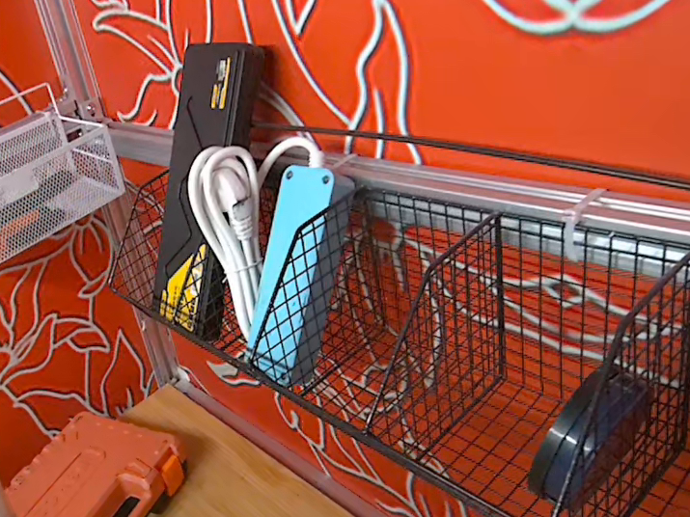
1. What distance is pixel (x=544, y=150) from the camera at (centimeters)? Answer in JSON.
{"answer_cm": 46.6}
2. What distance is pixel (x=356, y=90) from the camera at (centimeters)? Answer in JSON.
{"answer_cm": 54.5}
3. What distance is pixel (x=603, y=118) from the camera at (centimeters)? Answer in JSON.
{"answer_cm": 43.6}
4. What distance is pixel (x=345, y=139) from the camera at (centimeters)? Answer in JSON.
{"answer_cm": 57.7}
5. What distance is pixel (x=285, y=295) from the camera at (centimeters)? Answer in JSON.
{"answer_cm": 49.2}
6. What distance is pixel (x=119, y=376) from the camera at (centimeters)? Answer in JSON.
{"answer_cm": 99.3}
